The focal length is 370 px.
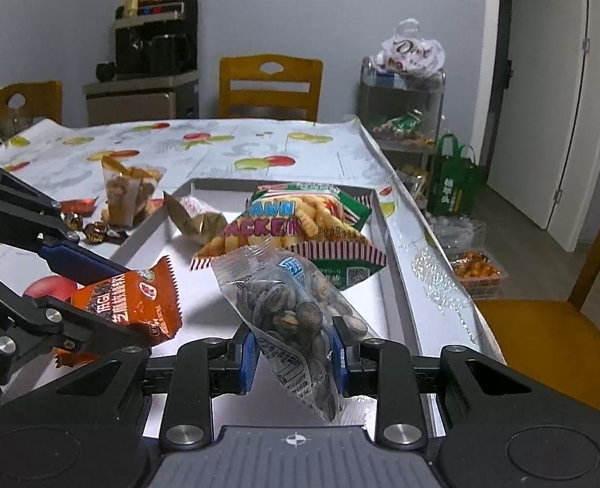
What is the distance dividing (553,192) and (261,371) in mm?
2512

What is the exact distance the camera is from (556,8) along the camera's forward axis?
159.4cm

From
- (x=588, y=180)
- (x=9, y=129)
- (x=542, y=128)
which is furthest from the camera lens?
(x=542, y=128)

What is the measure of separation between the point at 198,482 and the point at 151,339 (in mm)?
123

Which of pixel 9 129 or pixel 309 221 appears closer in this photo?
pixel 309 221

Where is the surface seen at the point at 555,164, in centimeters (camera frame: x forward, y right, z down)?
(195.3, 167.6, -51.0)

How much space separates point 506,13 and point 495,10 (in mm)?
1211

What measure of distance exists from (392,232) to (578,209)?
7.154 feet

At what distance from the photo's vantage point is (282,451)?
5.1cm

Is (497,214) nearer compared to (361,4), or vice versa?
(361,4)

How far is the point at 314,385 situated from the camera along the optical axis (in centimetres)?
12.9

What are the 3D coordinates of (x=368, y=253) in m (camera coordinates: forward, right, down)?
(0.207, 0.039, 0.005)

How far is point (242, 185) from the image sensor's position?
1.220ft

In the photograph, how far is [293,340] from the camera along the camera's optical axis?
13.0cm

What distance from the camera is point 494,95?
2.369 metres

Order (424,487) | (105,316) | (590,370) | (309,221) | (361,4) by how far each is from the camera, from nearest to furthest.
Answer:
(424,487)
(105,316)
(309,221)
(590,370)
(361,4)

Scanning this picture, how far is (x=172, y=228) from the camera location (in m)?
0.331

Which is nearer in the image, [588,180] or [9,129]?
[9,129]

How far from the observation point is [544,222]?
2.113 metres

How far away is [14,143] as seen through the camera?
0.635 meters

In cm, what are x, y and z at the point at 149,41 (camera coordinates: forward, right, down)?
(130.9, -64.3, -86.3)

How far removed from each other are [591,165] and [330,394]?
7.638 ft

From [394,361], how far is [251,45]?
1629 mm
